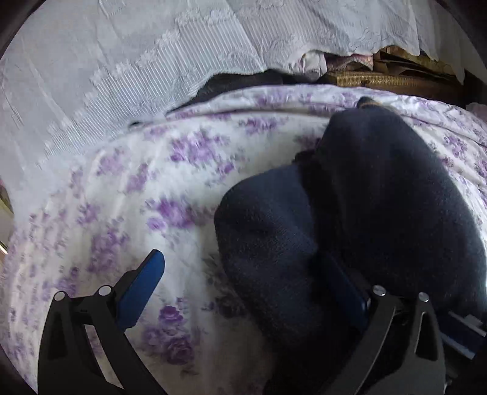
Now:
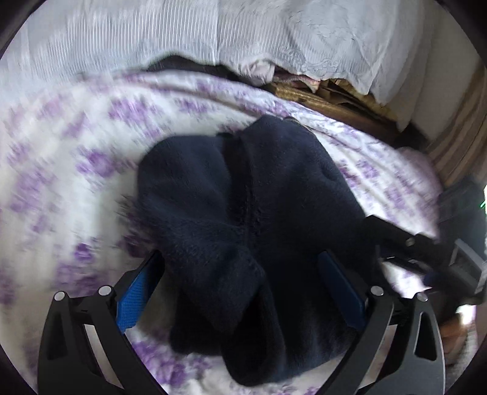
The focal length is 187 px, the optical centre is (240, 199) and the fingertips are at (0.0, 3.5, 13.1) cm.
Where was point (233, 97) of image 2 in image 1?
[298, 102]
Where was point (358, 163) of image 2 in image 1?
[445, 141]
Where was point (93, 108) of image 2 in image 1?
[153, 155]
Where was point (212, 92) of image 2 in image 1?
[274, 103]
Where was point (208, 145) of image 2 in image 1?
[287, 180]
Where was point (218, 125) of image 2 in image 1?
[293, 138]
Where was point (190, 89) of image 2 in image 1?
[250, 106]
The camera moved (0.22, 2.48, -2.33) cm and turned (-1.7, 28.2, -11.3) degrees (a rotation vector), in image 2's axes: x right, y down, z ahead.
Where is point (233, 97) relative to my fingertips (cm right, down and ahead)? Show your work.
In image 1: (298, 102)
Lens distortion: too large to triangulate
Estimated depth ≈ 24.9 cm
Right of the camera ≈ -1.0 cm
Down from the camera ≈ -15.2 cm
Offset = (right, down, depth) − fingertips = (-1.0, -15.2, 24.9) − (0.0, 3.5, 13.1) = (-1.0, -18.7, 11.8) cm
Is that point where the fingertips would close? no
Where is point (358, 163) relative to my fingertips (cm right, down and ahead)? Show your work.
In image 1: (445, 141)
Lens distortion: too large to triangulate
Estimated depth ≈ 27.2 cm
Right of the camera ≈ 20.3 cm
Down from the camera ≈ -6.2 cm
Offset = (right, down, depth) − fingertips = (20.3, -6.2, 27.2) − (0.0, 3.5, 13.1) = (20.3, -9.7, 14.1) cm
Is that point where the fingertips would close? no
